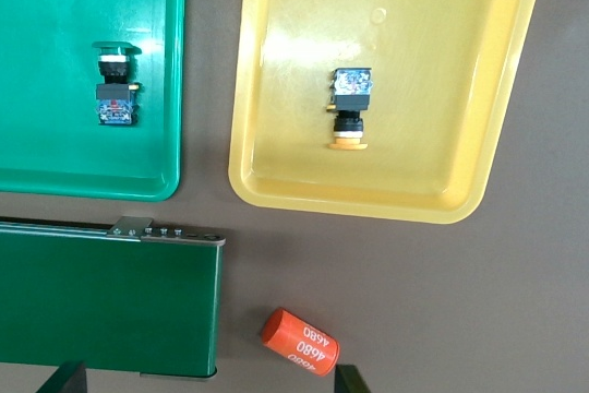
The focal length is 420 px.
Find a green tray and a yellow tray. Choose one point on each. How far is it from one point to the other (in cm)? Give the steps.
Green tray: pixel (11, 27), depth ≈ 41.9 cm
Yellow tray: pixel (437, 25), depth ≈ 41.1 cm
Offset across the image ≈ 42.4 cm
Depth offset = 41.9 - 41.1 = 0.8 cm
Straight-line distance = sqrt(offset across the image^2 + depth offset^2) = sqrt(42.4^2 + 0.8^2) = 42.4 cm
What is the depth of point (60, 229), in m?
0.42
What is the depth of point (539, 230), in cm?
47.1
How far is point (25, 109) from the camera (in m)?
0.44
